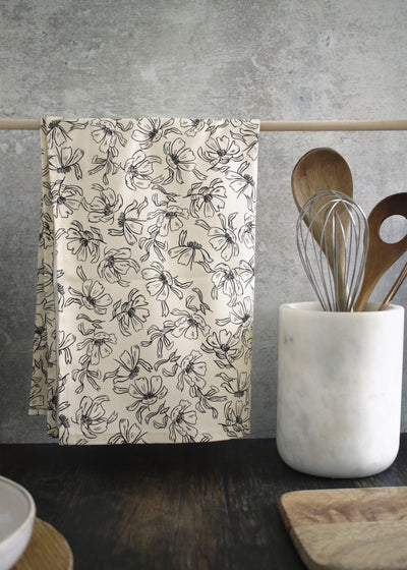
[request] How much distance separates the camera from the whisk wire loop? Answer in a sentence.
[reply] In this image, the depth of the whisk wire loop is roughly 81.7 centimetres.
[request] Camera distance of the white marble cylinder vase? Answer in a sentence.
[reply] Seen from the camera, the white marble cylinder vase lies at a depth of 78.8 centimetres.
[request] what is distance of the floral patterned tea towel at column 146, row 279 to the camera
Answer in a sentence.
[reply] In camera coordinates, the floral patterned tea towel at column 146, row 279 has a depth of 78.7 centimetres.
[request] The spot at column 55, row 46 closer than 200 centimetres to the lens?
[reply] yep
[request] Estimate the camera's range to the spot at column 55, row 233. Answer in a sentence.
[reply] The spot at column 55, row 233 appears at a camera distance of 78.4 centimetres.
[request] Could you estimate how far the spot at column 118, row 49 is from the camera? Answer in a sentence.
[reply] The spot at column 118, row 49 appears at a camera distance of 91.2 centimetres.
